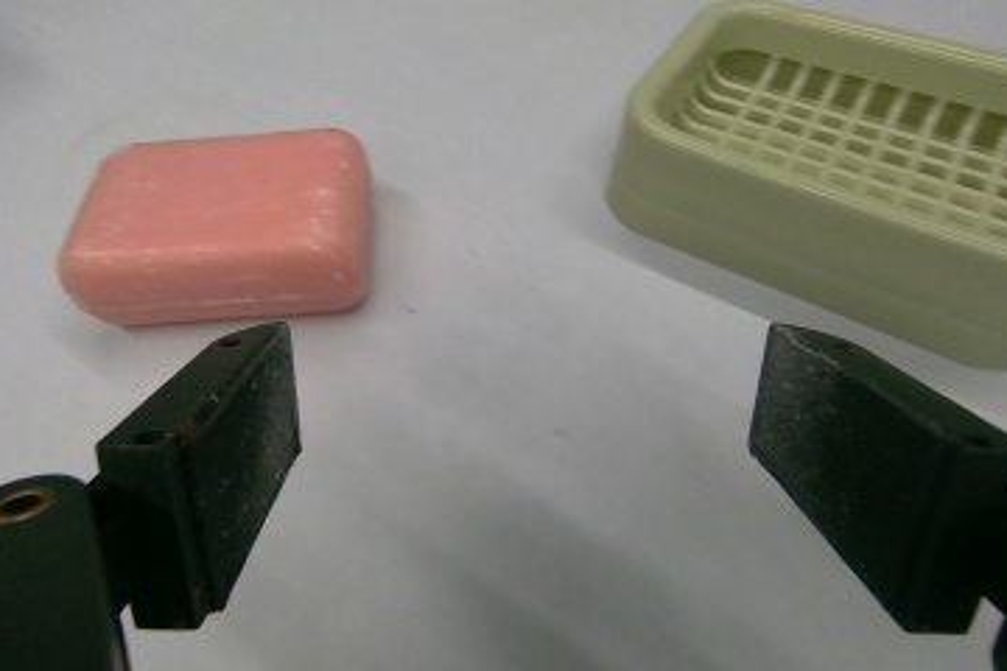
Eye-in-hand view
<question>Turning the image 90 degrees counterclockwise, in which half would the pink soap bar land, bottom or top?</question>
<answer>bottom</answer>
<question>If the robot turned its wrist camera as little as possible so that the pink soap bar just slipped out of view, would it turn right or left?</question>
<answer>right</answer>
